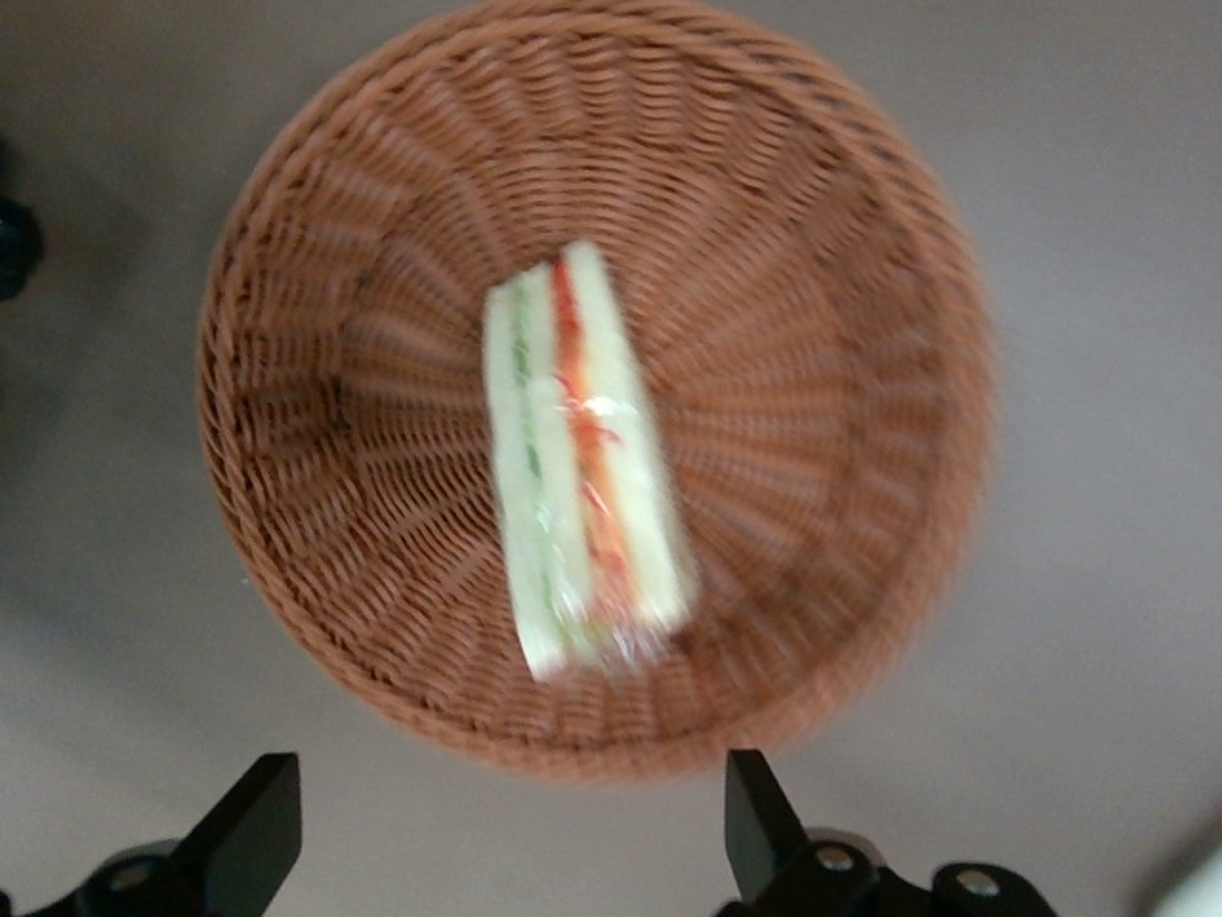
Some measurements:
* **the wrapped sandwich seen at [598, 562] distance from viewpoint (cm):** 21.5
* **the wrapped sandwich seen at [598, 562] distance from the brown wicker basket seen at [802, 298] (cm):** 14.5
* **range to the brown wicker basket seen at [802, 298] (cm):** 29.2
